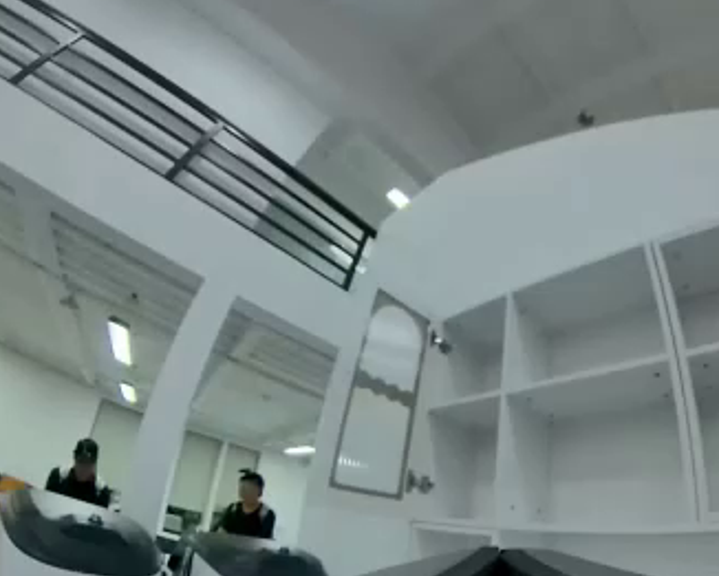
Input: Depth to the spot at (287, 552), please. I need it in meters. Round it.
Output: 1.0 metres
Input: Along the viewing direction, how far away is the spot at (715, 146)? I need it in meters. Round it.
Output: 0.8 metres
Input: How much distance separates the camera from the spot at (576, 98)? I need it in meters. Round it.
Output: 3.5 metres
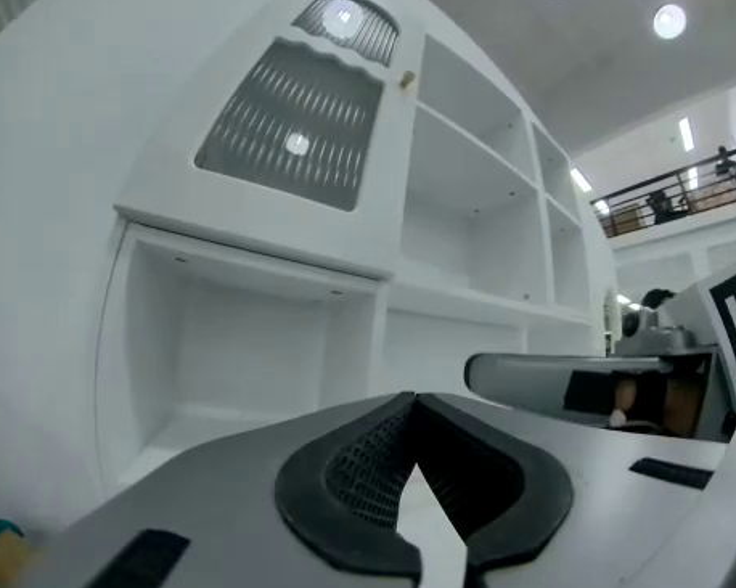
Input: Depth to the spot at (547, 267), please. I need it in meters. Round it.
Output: 0.5 metres
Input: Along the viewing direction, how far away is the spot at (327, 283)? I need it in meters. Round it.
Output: 0.3 metres
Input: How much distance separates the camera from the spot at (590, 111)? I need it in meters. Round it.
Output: 2.0 metres
